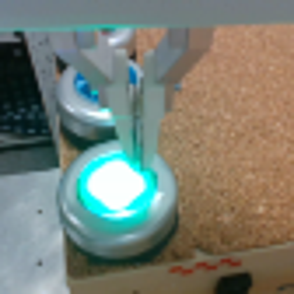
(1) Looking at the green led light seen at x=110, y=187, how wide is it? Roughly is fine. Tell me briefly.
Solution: About 4 centimeters.
